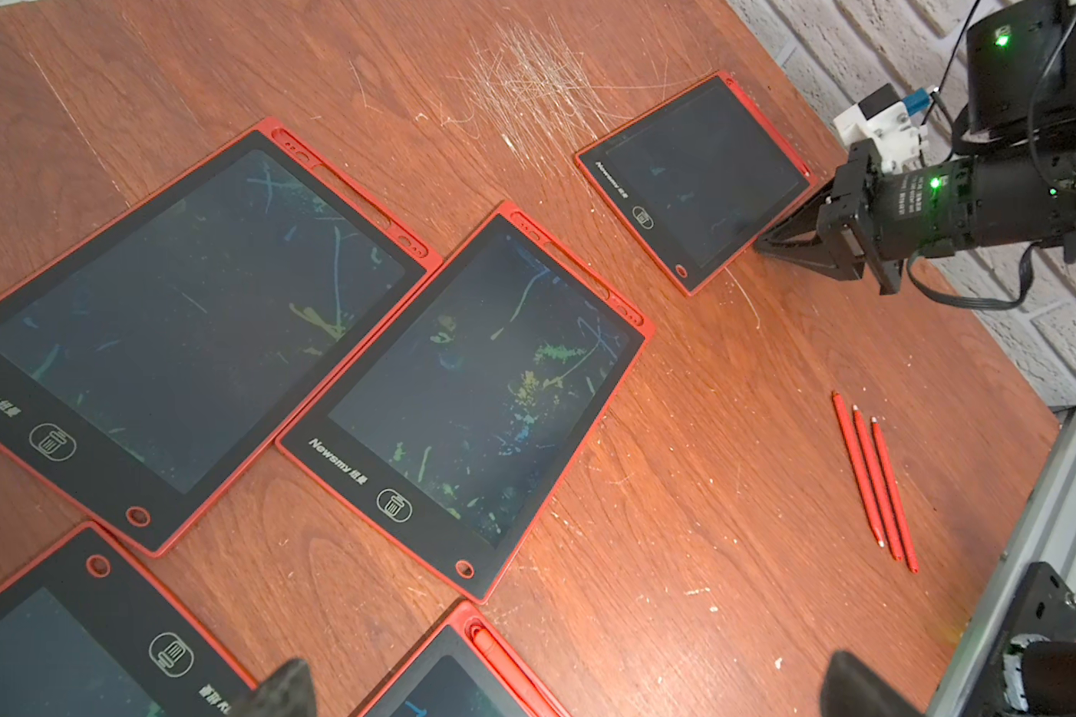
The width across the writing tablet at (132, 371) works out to 14.3 cm.
